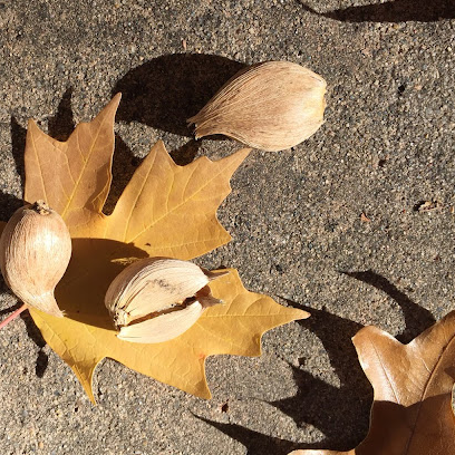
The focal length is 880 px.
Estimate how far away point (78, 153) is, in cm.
27.1
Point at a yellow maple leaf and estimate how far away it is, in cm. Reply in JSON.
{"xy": [138, 233], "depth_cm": 27.4}
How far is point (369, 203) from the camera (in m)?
0.29
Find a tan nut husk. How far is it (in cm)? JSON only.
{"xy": [265, 106], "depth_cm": 26.9}
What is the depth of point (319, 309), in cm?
29.2
